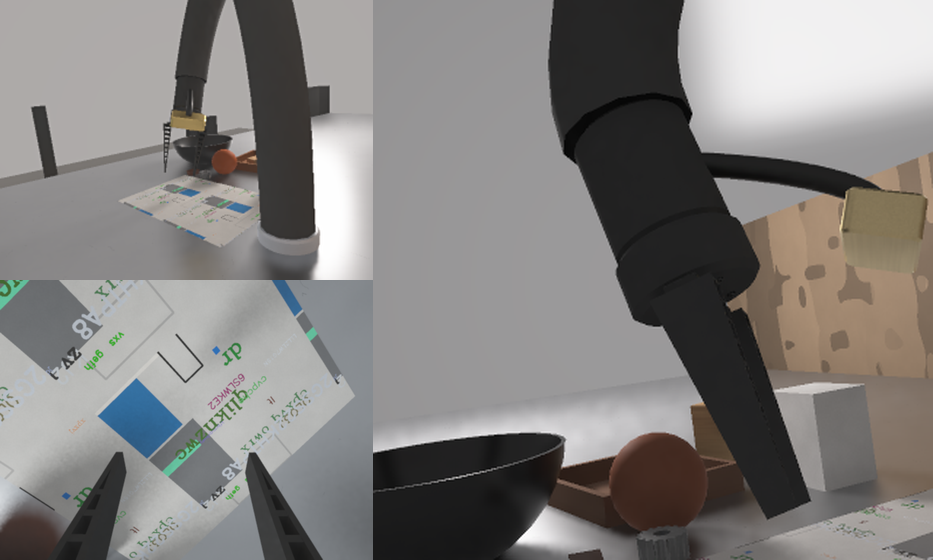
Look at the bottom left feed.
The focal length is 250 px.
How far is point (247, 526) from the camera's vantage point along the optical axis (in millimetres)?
207

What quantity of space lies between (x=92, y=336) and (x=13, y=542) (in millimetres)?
144

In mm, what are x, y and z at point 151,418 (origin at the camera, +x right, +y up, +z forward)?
(-23, 1, 163)

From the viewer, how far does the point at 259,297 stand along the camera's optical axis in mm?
157

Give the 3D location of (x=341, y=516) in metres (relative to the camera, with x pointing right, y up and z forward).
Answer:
(0.140, -0.087, 0.227)

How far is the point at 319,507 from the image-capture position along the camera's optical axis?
0.22 m

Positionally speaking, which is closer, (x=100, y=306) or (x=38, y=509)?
(x=100, y=306)

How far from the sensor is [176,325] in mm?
151

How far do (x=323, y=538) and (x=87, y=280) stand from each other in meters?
0.27

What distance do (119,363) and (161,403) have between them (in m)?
0.04

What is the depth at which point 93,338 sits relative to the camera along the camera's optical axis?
0.470ft

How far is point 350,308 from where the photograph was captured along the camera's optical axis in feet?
0.57

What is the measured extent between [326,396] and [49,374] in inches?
7.43

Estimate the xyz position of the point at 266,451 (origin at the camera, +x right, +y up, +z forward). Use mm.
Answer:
(61, -24, 190)

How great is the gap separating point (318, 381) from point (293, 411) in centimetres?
2.8

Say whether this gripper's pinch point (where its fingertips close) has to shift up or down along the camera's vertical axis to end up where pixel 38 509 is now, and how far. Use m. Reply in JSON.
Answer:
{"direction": "down", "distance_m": 0.037}

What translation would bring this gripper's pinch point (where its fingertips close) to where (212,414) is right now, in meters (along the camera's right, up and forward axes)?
(0.018, 0.026, 0.042)

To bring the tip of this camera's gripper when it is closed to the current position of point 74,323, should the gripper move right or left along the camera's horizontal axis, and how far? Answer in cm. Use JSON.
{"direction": "left", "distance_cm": 6.2}

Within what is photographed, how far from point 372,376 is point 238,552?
177mm

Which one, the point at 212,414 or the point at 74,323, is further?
the point at 212,414

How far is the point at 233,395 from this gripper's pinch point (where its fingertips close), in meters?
0.07

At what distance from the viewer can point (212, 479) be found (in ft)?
0.61

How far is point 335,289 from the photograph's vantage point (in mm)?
167

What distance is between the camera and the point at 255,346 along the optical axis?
16.5 centimetres
